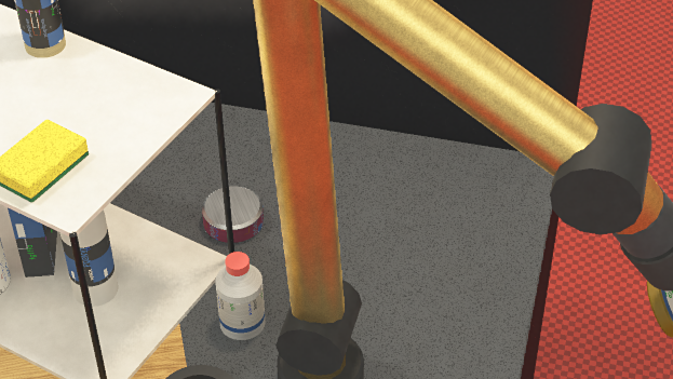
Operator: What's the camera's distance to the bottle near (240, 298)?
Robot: 5.6 ft
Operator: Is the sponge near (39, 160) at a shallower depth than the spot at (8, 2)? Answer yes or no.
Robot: yes
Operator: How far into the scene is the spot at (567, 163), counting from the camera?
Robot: 4.0 ft
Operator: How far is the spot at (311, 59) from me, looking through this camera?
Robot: 4.4 ft
